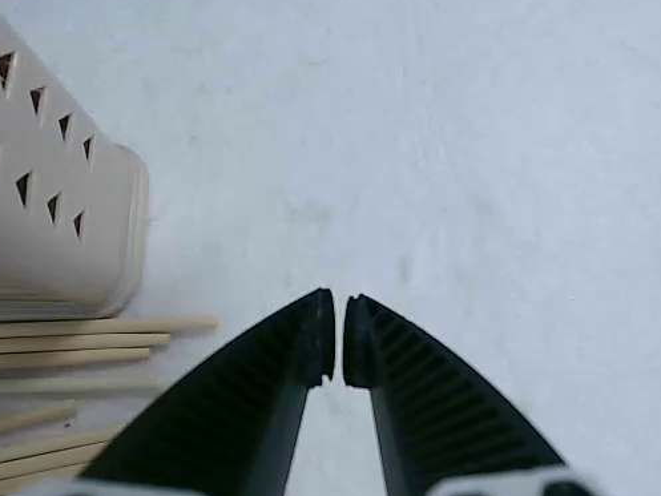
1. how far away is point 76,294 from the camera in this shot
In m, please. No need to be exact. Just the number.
0.21
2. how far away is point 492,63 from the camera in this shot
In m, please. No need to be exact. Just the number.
0.26
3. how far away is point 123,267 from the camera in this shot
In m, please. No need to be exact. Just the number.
0.23
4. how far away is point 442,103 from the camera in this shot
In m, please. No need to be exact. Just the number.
0.25
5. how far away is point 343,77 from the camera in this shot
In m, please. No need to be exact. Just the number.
0.26
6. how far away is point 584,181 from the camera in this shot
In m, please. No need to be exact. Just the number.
0.24
